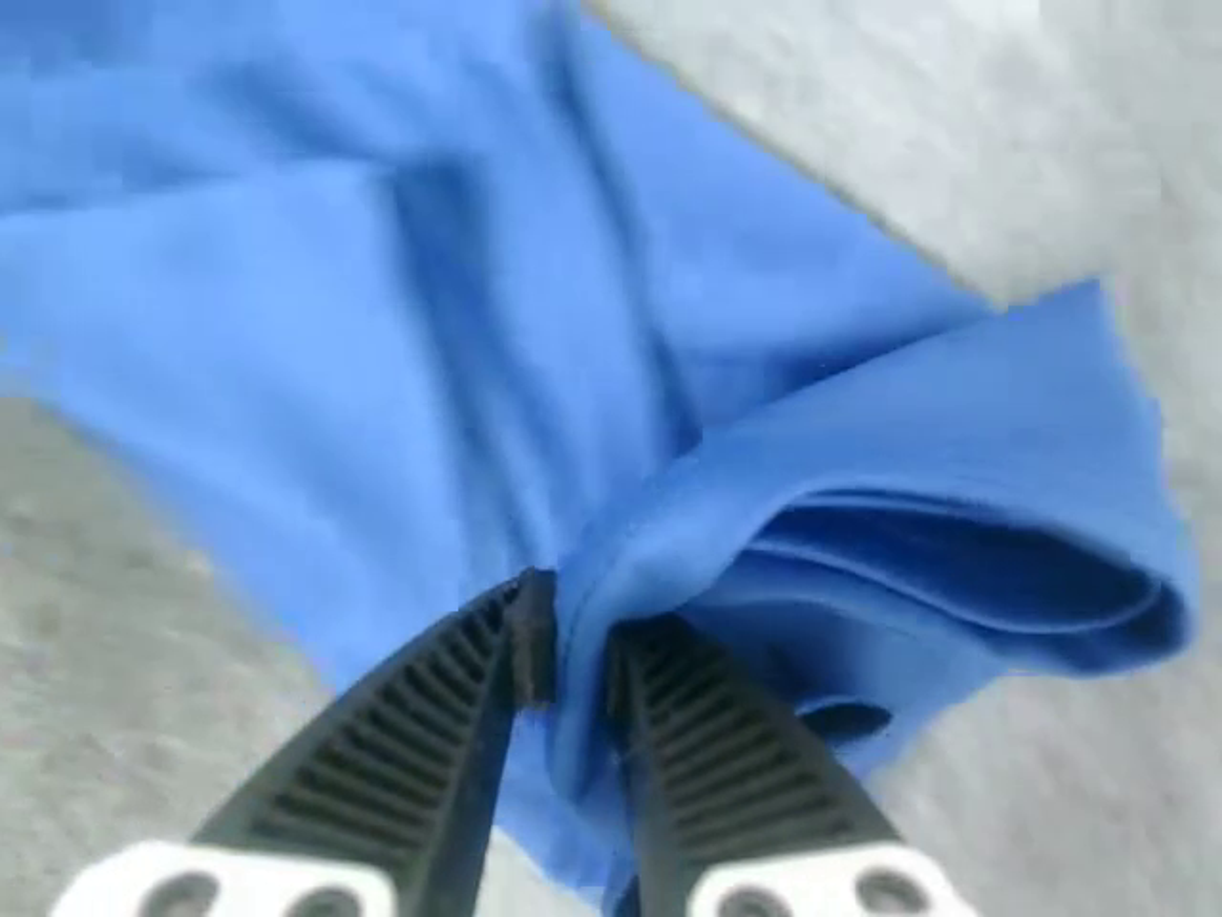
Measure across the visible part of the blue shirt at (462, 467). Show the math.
Actual span ≈ 13.4 cm
Endpoints: (304, 644), (753, 144)
Apparent span = sqrt((753 - 304)^2 + (644 - 144)^2) = 672 px
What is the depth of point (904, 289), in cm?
16.4
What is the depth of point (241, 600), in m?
0.178
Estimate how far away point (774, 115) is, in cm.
16.1
